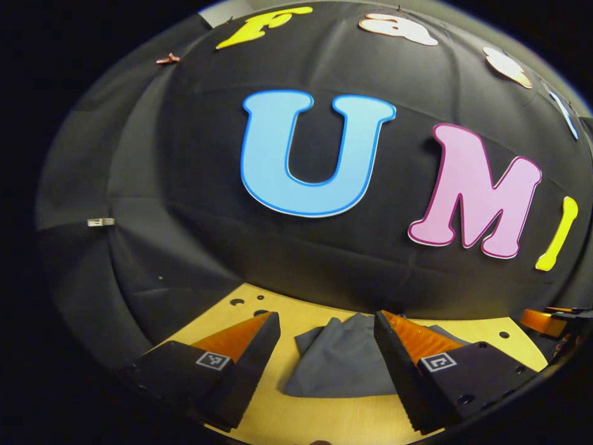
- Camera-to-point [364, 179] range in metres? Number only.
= 0.380
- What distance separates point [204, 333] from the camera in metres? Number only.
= 0.373
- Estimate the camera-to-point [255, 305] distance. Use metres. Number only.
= 0.525
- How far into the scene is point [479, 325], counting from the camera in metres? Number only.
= 0.375
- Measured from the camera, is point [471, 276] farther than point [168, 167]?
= no
